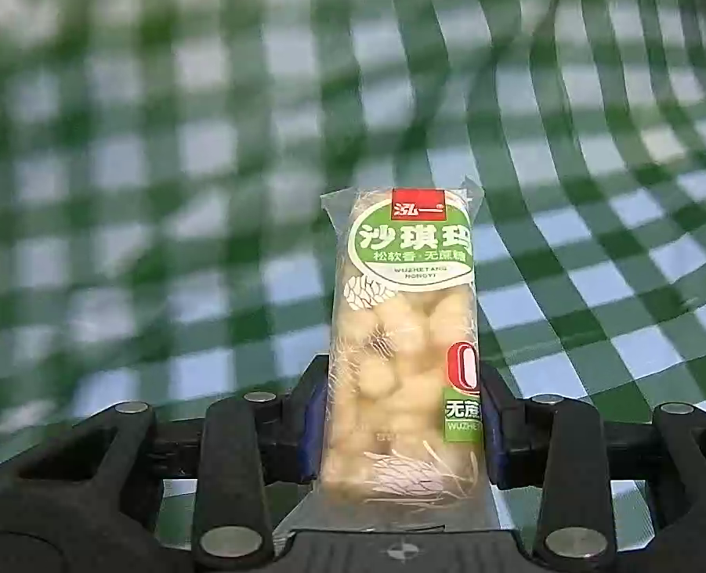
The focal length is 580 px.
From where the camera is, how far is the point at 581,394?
0.28m

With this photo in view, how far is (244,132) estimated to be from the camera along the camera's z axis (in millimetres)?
361

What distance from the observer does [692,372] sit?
26.9cm

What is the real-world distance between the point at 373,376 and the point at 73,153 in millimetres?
306

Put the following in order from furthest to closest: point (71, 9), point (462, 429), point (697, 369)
1. point (71, 9)
2. point (697, 369)
3. point (462, 429)

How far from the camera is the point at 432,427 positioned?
12.0 centimetres

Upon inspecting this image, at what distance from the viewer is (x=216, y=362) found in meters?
0.33

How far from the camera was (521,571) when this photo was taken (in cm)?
5.4

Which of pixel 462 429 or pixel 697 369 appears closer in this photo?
pixel 462 429

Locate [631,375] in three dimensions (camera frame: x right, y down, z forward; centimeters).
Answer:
(14.3, 4.9, 27.7)

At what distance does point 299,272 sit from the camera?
357 millimetres

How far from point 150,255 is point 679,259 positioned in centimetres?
33.2

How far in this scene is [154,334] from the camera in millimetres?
333

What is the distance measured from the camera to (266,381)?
31.1cm

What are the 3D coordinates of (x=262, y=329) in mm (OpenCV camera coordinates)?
(-52, 26, 339)

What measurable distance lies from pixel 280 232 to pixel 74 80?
17.0 centimetres

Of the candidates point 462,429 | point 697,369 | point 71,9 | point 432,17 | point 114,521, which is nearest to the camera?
point 114,521

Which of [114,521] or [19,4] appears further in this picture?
[19,4]

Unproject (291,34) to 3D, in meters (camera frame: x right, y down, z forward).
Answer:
(-0.043, -0.165, 0.361)

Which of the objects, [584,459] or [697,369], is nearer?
[584,459]

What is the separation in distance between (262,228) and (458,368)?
0.24 m

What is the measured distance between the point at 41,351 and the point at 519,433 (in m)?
0.32

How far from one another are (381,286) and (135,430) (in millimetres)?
78
